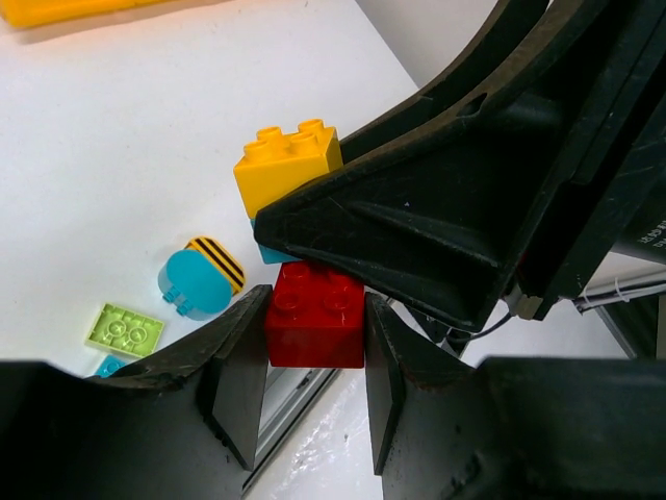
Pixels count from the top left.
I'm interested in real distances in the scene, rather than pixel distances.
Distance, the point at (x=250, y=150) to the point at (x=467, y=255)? 7.8 centimeters
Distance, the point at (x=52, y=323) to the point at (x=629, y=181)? 35.5 centimeters
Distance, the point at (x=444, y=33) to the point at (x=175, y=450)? 76.3 centimeters
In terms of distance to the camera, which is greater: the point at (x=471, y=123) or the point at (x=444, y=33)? the point at (x=444, y=33)
